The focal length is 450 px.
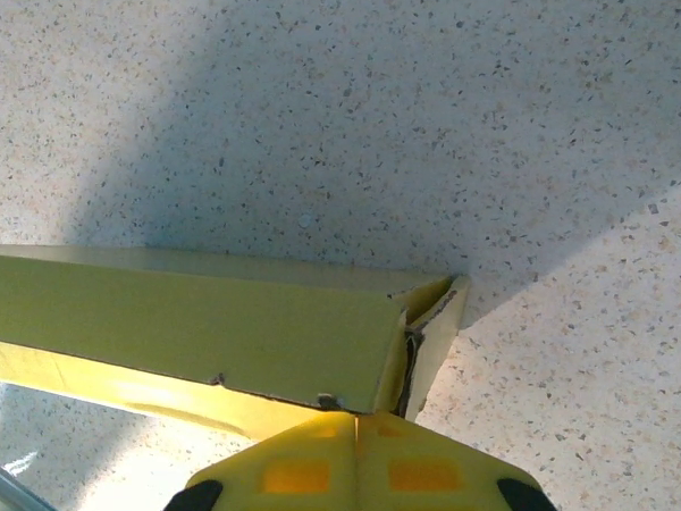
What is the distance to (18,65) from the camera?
0.32 metres

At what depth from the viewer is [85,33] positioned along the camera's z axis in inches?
11.69

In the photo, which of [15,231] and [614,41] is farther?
[15,231]

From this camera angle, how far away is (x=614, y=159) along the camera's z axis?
19.3 cm

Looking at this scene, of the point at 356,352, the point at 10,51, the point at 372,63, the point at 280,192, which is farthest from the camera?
the point at 10,51

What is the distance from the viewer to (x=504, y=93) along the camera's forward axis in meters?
0.21

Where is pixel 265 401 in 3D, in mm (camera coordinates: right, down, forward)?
(-15, 30, 89)

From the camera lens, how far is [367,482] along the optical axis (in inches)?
2.43

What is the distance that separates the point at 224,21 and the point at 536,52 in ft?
0.56

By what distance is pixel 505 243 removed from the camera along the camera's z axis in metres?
0.21

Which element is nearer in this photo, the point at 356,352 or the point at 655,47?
the point at 356,352

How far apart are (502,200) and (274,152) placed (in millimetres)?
126

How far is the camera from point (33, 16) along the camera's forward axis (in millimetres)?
312

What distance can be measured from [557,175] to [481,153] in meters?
0.04

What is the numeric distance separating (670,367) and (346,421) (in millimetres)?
181

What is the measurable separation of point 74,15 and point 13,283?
0.25 metres

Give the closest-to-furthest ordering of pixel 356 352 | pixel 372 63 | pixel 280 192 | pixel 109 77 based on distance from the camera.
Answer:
pixel 356 352
pixel 372 63
pixel 280 192
pixel 109 77

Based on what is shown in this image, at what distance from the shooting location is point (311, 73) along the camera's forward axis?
0.792 ft

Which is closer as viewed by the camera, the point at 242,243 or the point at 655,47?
the point at 655,47

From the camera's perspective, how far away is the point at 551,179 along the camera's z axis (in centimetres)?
20.2

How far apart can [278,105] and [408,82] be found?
0.07 meters

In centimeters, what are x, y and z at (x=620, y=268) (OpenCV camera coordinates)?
(12.5, 0.6, 19.4)

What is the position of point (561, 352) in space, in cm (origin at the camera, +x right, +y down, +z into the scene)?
(10.5, 4.6, 20.6)
